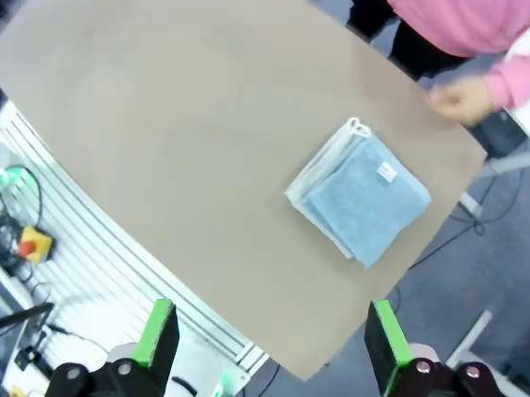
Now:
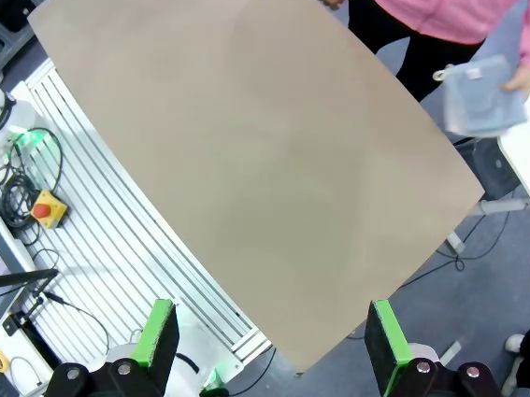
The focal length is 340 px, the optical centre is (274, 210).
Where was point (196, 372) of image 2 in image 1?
[194, 395]
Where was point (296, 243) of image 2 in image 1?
[277, 246]
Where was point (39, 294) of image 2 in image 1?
[42, 328]
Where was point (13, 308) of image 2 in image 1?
[21, 344]
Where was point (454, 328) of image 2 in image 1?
[482, 296]
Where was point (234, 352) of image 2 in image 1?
[238, 363]
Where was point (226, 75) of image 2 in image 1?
[177, 77]
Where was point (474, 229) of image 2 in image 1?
[489, 190]
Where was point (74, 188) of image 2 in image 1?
[56, 219]
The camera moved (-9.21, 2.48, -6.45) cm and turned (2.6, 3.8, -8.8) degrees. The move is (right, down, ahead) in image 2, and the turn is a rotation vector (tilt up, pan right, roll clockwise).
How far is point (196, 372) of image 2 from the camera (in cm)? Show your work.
Same point in image 1: (194, 395)
Lens distortion: too large to triangulate
Depth by eye ≈ 61.0 cm
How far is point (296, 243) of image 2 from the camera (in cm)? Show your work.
Same point in image 1: (277, 246)
Lens distortion: small
Without the rotation = (277, 246) rotated by (-2.6, -3.8, 8.8) degrees = (248, 260)
Shift in x = 248 - 296 = -48 px
Pixels from centre = 248 - 274 = -26 px
Depth = (focal length × move right - pixels from centre × move ahead) / shift = (340 × (-9.21) - (-26) × (-6.45)) / (-48) = (-3131.4 - 167.7) / (-48) = -3299.1 / (-48) = 68.7 cm
